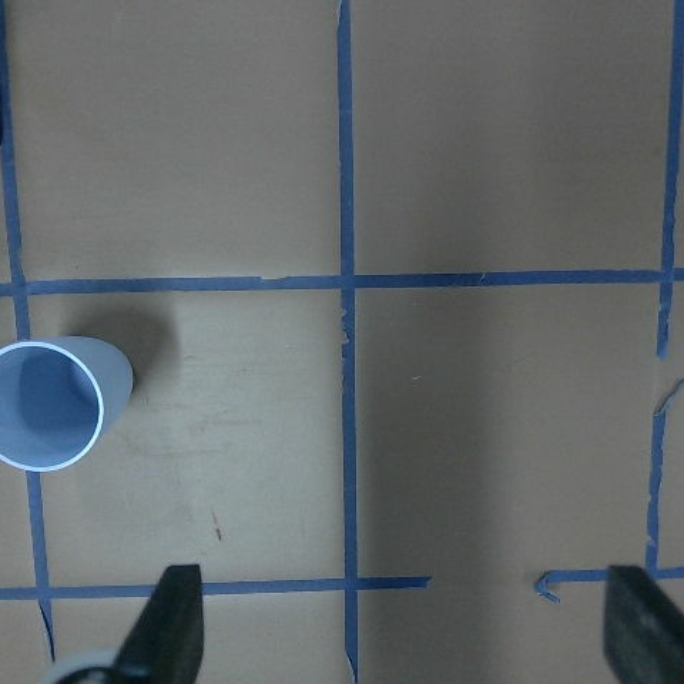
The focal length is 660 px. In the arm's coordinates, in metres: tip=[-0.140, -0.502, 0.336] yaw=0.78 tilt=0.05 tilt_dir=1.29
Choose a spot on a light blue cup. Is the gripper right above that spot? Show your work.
Light blue cup: at (44, 395)
Spot straight below the gripper: (349, 379)
Error right in the picture ~ -0.218 m
Error up in the picture ~ -0.002 m
Picture right, in the arm's axes = (cos(yaw), sin(yaw)) = (cos(0.78), sin(0.78)) = (0.711, 0.703)
Picture up, in the arm's axes = (-sin(yaw), cos(yaw)) = (-0.703, 0.711)
Move = error right * picture right + error up * picture up = -0.218 * (0.711, 0.703) + (-0.002) * (-0.703, 0.711) = (-0.154, -0.155) m
Target = tip + move = (-0.140, -0.502) + (-0.154, -0.155) = (-0.294, -0.657) m
Length of the move = sqrt((-0.154)**2 + (-0.155)**2) = 0.218 m
Lined up (within 0.02 m)? 0.218 >= 0.02, so no
